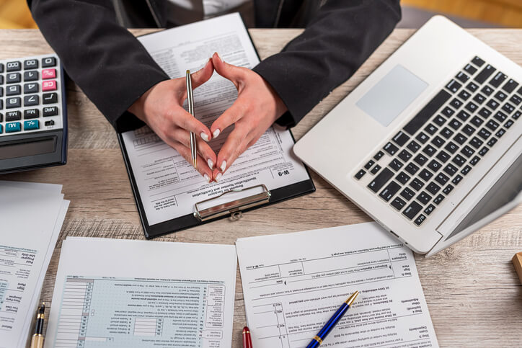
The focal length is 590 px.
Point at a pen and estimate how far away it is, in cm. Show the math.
Position in the image: (191, 112)
Opposite edges: (188, 70), (195, 167)
Span in the image = sqrt((195 - 188)^2 + (167 - 70)^2) = 97 px
True span: about 12.3 cm
Depth = focal length * true span / span in the image = 590 * 12.3 / 97 = 74.8 cm
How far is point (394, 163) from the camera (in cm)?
78.1
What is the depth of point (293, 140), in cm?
82.4
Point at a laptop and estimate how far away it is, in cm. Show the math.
Position in the image: (427, 139)
Opposite edges: (365, 210), (514, 42)
Span in the image = sqrt((514 - 365)^2 + (210 - 42)^2) = 225 px
True span: about 30.2 cm
Depth = focal length * true span / span in the image = 590 * 30.2 / 225 = 79.2 cm
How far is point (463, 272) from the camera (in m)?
0.764
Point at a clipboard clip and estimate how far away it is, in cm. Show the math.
Position in the image: (232, 204)
Opposite edges: (194, 214), (270, 192)
Span in the image = sqrt((270 - 194)^2 + (214 - 192)^2) = 79 px
True span: about 10.3 cm
Depth = focal length * true span / span in the image = 590 * 10.3 / 79 = 76.9 cm
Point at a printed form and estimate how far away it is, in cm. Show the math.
Position in the image: (210, 101)
Opposite edges: (192, 212), (210, 19)
Span in the image = sqrt((210 - 192)^2 + (212 - 19)^2) = 194 px
True span: about 26.5 cm
Depth = focal length * true span / span in the image = 590 * 26.5 / 194 = 80.6 cm
